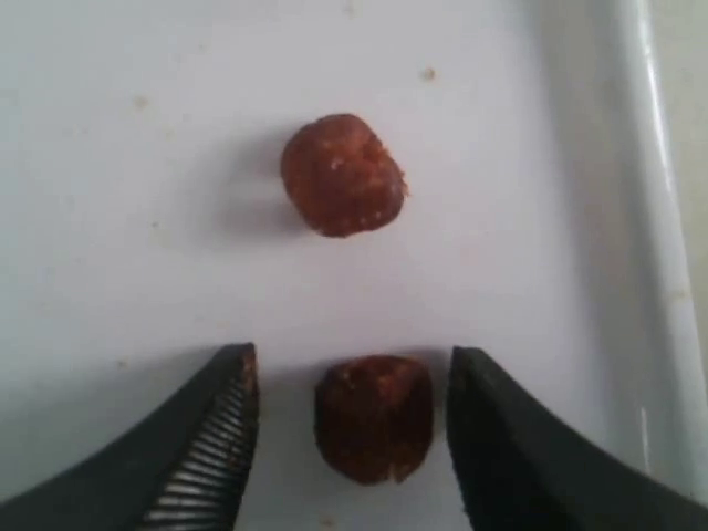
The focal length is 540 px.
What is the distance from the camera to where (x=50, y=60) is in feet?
0.361

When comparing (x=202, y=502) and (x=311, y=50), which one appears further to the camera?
(x=311, y=50)

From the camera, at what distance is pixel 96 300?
0.393 ft

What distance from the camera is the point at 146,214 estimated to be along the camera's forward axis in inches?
4.59

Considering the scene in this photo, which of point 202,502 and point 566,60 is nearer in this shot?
point 202,502

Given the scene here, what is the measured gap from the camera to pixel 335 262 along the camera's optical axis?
0.120 m

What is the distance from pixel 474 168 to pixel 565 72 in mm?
26

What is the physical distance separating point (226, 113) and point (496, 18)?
0.058m

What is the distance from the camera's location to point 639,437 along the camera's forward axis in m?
0.129

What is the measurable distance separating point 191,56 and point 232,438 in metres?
0.075

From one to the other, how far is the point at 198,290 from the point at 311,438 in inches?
1.72

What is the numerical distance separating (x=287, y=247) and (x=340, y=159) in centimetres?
3.0

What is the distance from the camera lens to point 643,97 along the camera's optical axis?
10.9 centimetres

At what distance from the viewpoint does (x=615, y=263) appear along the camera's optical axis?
0.394 feet

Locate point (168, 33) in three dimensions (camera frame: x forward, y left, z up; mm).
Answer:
(110, 37, 41)

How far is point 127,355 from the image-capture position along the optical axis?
0.123m

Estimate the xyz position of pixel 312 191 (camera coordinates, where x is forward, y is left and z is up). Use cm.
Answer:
(9.8, 0.7, 0.9)

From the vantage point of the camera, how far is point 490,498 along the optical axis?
9.1cm

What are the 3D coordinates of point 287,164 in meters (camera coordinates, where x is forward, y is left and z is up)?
(0.101, 0.012, 0.014)

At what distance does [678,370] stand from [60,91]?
0.144m
